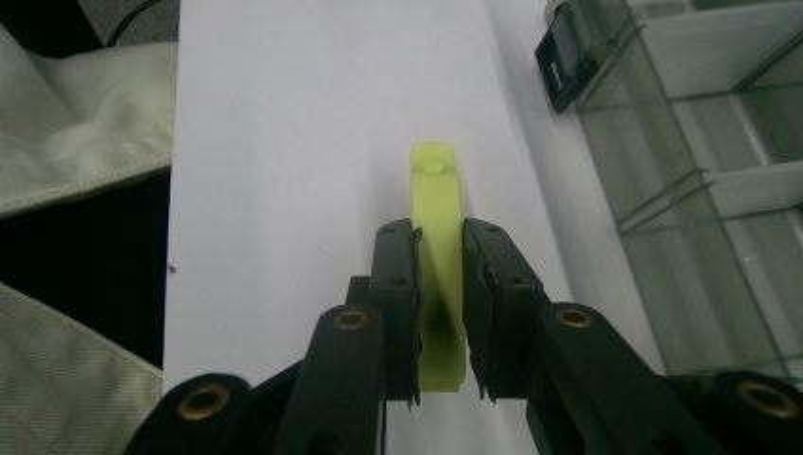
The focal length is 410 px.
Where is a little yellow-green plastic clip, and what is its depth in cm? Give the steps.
Pixel: (436, 213)
Edge pixels: (434, 142), (441, 391)
Apparent size = √((441 - 434)² + (391 - 142)²) = 249 px
True size ≈ 5.7 cm
Depth = focal length · true size / apparent size = 410 · 5.7 / 249 = 9.4 cm
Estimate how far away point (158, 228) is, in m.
0.179
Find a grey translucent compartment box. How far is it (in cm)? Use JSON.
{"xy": [690, 103], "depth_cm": 15.5}
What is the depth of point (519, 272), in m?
0.076
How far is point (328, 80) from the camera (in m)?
0.157
